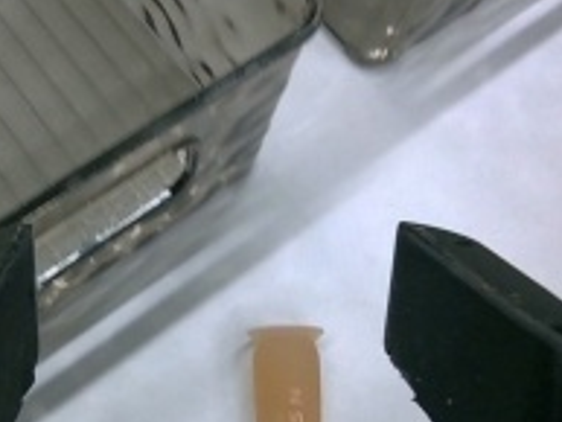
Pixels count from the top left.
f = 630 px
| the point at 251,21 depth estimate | 16.0 centimeters |
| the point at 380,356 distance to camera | 18.9 centimeters |
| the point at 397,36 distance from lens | 20.8 centimeters |
